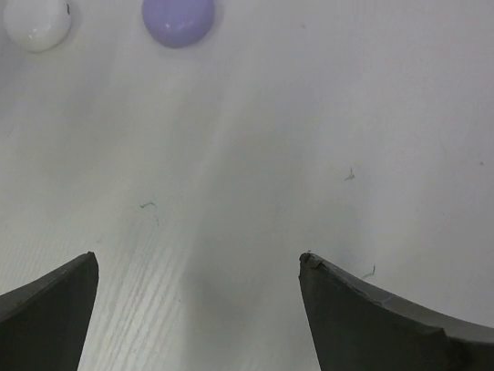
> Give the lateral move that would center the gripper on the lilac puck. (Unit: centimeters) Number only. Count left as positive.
+1.4
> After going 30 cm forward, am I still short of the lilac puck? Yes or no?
no
